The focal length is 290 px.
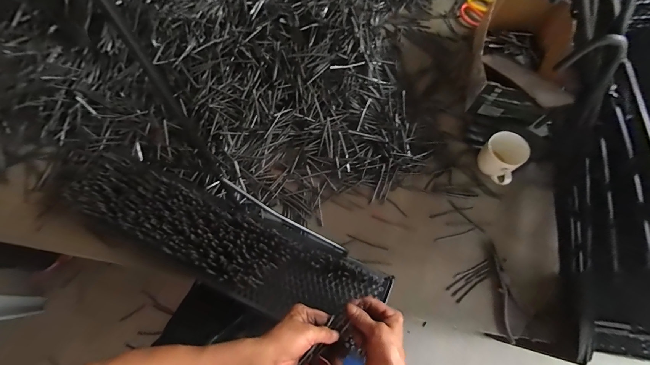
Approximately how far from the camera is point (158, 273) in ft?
3.521

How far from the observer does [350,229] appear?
0.628 m

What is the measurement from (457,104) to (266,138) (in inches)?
19.29

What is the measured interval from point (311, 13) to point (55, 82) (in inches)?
24.26

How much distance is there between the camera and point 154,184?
0.538 metres

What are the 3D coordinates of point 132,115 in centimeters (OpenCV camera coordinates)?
(-46.2, -16.0, 69.9)

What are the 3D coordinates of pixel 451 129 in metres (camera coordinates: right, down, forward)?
(0.311, -0.131, 0.720)

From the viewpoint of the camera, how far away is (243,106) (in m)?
0.681

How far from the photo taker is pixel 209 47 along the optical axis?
0.710 m

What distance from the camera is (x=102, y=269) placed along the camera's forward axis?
1.061m

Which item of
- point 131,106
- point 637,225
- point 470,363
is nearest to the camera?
point 637,225

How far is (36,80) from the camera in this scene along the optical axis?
0.647 meters

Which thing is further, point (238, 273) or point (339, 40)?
point (339, 40)

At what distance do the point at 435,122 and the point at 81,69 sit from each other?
2.914 feet

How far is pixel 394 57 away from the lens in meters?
0.798

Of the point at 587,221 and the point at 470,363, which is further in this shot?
the point at 470,363

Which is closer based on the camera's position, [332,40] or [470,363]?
[332,40]

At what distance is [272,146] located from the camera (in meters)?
0.680

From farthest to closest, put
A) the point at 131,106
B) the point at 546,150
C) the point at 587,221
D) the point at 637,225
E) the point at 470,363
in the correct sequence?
1. the point at 470,363
2. the point at 131,106
3. the point at 546,150
4. the point at 587,221
5. the point at 637,225

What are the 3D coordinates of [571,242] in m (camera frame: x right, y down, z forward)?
(0.577, 0.139, 0.682)

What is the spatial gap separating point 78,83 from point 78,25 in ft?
0.660

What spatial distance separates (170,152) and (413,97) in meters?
0.605

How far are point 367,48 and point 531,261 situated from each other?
0.578 meters
